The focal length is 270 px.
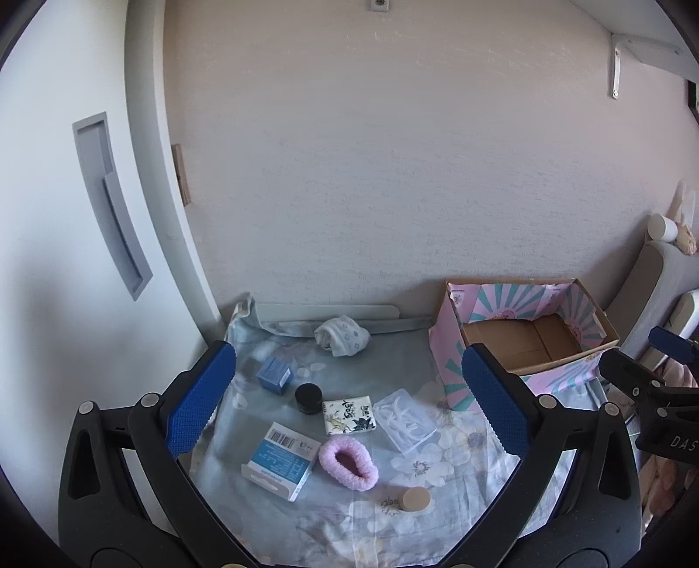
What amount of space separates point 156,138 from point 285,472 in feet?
1.330

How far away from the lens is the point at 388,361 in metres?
0.387

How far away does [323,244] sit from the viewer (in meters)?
0.380

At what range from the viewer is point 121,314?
215mm

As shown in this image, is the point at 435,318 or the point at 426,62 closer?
the point at 426,62

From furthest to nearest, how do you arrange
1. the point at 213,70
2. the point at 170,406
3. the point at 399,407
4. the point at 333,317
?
the point at 333,317 > the point at 399,407 > the point at 213,70 > the point at 170,406

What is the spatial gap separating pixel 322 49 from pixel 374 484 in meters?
0.494

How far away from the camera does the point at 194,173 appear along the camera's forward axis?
298 mm

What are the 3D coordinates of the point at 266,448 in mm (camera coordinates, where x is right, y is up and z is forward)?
(-100, -212, 260)

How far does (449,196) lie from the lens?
1.029ft

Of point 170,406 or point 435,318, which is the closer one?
point 170,406

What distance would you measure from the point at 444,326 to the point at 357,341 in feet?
0.435

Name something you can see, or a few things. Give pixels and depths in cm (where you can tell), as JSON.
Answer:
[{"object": "grey recessed handle", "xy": [114, 204]}, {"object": "bundled white patterned sock", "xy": [341, 335], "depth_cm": 39.5}, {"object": "tan lid", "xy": [414, 499]}, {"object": "pale blue floral cloth", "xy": [458, 441], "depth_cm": 27.8}, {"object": "textured cream wall", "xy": [371, 175], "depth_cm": 31.9}, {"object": "round black jar", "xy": [309, 397], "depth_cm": 31.9}]

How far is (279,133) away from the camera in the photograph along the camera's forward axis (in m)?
0.282

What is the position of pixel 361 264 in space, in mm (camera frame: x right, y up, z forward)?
(17, 10, 398)

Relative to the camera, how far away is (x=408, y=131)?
0.279 metres

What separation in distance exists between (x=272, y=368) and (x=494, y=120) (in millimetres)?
425

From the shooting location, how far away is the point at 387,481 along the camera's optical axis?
0.799 ft
